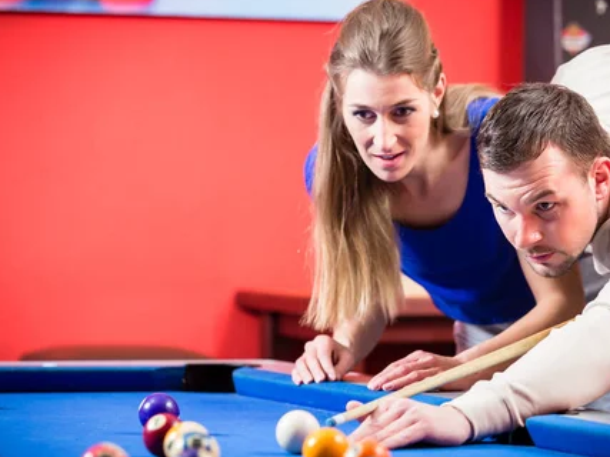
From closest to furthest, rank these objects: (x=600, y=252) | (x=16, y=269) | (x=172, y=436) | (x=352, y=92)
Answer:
(x=172, y=436)
(x=600, y=252)
(x=352, y=92)
(x=16, y=269)

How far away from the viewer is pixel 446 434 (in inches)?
69.5

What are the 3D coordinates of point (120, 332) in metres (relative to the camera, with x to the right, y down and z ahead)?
(-0.69, 0.39, 4.45)

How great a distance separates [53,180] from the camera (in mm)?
4444

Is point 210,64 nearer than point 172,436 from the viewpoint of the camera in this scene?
No

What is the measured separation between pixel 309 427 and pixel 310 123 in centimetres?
299

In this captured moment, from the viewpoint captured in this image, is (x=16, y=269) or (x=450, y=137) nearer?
(x=450, y=137)

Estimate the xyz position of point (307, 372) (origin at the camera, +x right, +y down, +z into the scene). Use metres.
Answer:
(0.01, 0.30, 2.46)

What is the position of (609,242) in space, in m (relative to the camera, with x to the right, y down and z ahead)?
(0.52, 0.02, 2.01)

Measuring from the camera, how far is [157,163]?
178 inches

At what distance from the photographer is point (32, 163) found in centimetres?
444

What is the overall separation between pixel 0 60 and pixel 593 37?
227cm

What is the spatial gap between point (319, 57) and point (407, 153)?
2.23 metres

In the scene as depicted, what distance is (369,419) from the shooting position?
182 cm

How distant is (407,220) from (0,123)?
2242 mm

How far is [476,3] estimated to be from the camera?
4748mm

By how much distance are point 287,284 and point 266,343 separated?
39cm

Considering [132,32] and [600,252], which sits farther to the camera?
[132,32]

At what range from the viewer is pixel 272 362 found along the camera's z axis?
2.94m

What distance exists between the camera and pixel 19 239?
442cm

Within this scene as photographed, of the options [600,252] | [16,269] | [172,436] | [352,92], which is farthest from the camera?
[16,269]

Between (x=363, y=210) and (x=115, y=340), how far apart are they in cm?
205

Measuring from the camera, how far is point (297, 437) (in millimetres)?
1720
